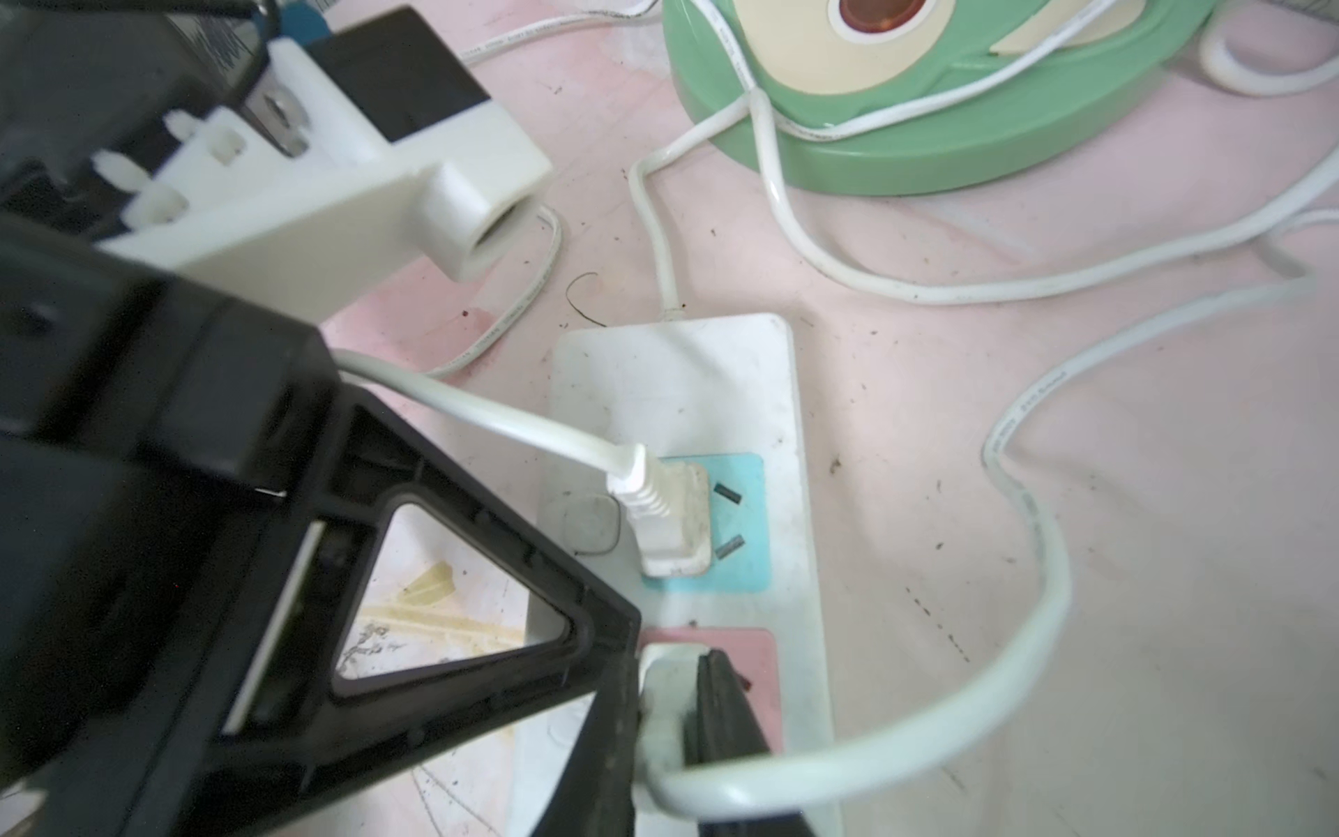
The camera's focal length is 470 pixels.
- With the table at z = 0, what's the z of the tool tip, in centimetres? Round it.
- approximately 5 centimetres
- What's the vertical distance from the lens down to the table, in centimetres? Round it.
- approximately 16 centimetres
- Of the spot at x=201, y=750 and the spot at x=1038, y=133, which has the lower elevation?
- the spot at x=1038, y=133
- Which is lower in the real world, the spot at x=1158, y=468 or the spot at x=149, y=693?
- the spot at x=1158, y=468
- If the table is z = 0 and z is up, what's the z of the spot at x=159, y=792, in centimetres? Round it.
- approximately 10 centimetres
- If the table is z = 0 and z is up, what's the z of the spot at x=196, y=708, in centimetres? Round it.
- approximately 10 centimetres
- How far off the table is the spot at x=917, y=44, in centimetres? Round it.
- approximately 3 centimetres
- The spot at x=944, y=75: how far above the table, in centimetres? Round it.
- approximately 3 centimetres
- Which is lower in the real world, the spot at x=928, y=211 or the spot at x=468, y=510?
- the spot at x=928, y=211
